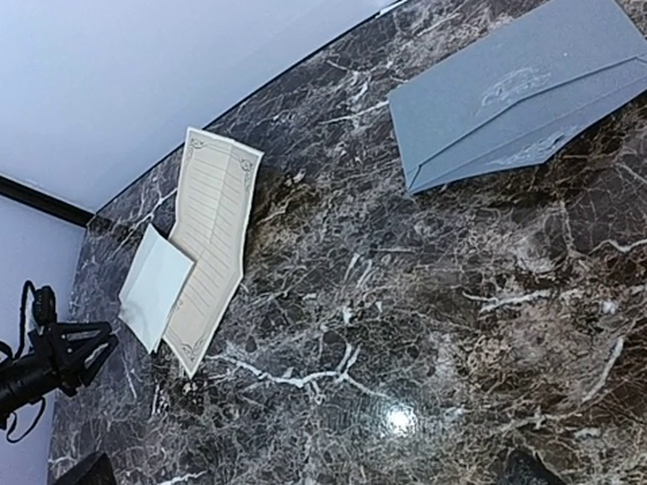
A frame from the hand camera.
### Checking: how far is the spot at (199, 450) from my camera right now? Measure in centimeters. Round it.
43 centimeters.

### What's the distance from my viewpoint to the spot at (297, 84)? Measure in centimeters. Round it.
53 centimeters.

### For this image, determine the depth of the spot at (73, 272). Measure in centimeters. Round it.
92 centimeters.

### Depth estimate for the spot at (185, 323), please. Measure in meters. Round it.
0.51 meters.

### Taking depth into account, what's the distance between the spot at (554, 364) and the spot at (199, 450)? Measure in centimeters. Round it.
35 centimeters.

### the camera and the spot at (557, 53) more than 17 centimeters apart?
Yes.

